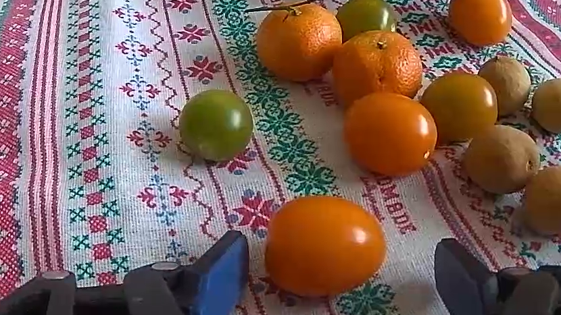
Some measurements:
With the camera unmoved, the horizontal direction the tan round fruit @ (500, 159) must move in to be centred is left.
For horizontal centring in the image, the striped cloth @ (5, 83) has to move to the right.
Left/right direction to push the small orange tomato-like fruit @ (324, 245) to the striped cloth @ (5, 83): left.
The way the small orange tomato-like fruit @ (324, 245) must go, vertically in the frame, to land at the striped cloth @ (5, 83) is up.
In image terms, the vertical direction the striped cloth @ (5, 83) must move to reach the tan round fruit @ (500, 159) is down.
